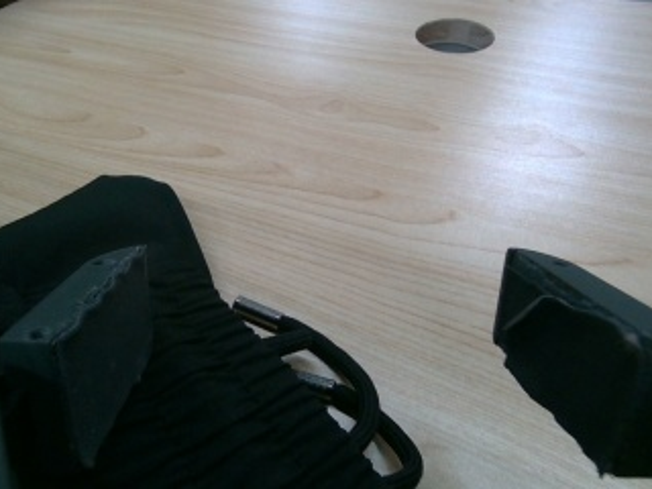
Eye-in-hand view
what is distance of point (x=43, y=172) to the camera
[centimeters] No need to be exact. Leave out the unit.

22

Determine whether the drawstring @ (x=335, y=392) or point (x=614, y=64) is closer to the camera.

drawstring @ (x=335, y=392)

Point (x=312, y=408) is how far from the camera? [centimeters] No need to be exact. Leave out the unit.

12

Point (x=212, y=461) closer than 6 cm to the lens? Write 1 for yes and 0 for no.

0

